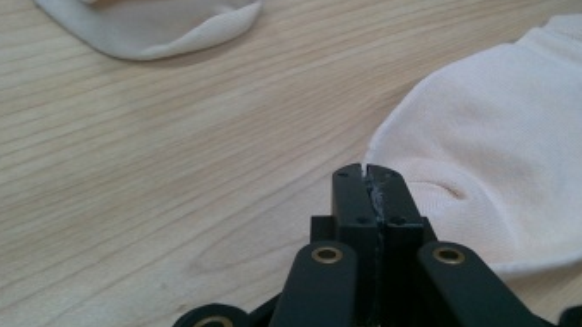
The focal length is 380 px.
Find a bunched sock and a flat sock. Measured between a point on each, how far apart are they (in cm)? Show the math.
Bunched sock: pixel (147, 19), depth ≈ 12.7 cm
Flat sock: pixel (550, 148), depth ≈ 13.2 cm
Difference across the image ≈ 14.8 cm
Depth difference = 13.2 − 12.7 = 0.5 cm
Total distance = √(difference across the image² + depth difference²) = √(14.8² + 0.5²) = 14.8 cm
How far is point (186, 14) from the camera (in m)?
0.132
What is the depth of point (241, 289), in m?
0.102
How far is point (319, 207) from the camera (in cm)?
11.8
